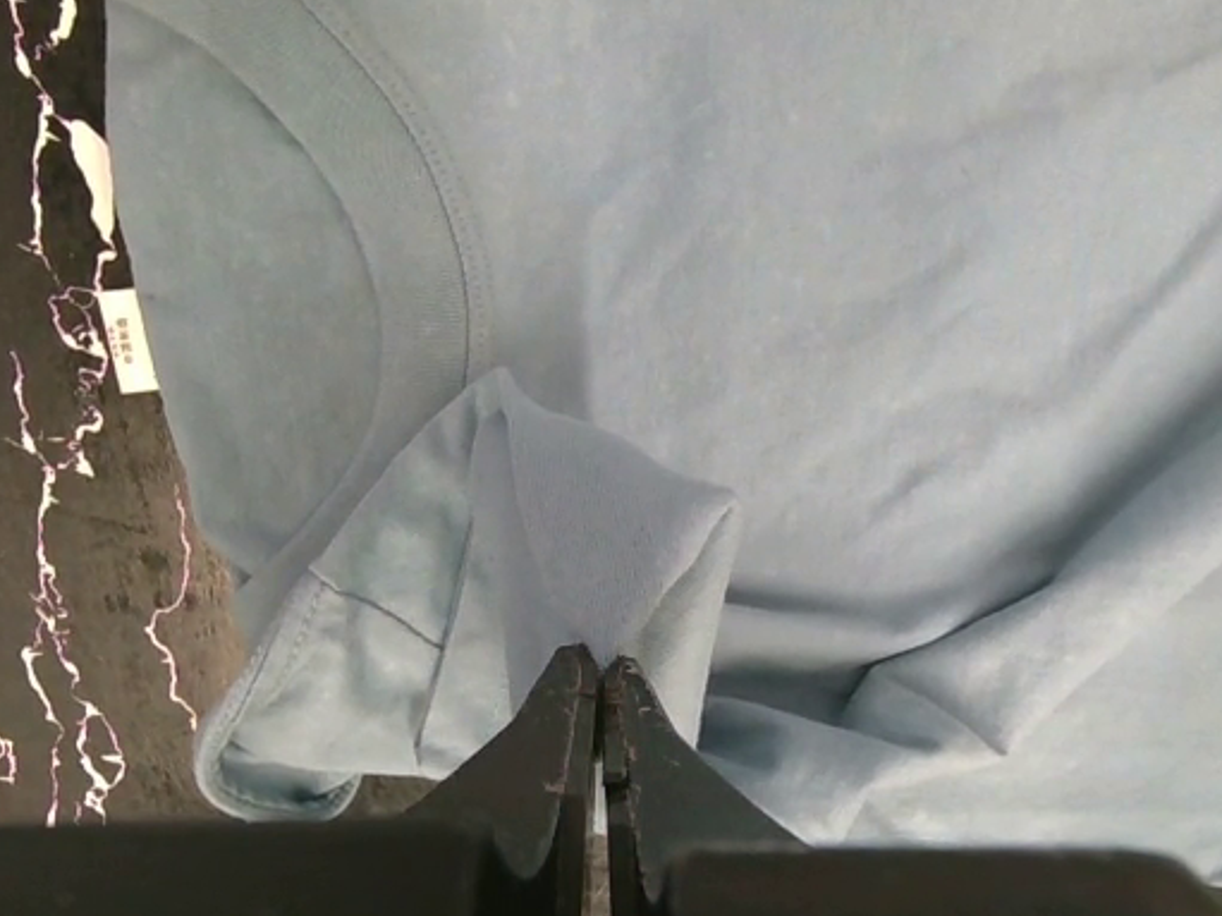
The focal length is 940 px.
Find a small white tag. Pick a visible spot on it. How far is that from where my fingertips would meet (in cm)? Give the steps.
Where the fingertips would meet: at (603, 680), depth ≈ 14.9 cm
Small white tag: at (120, 304), depth ≈ 22.5 cm
Ahead = object depth − fingertip depth = 22.5 − 14.9 = 7.6 cm
Right of the fingertips ≈ -11.9 cm
Down from the fingertips ≈ -8.1 cm
Distance = √(ahead² + right² + down²) = √(7.6² + (-11.9)² + (-8.1)²) = 16.3 cm
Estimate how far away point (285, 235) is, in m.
0.224
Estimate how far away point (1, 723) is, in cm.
25.4
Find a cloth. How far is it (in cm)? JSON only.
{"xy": [876, 357], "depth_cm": 25.2}
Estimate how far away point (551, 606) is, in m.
0.167
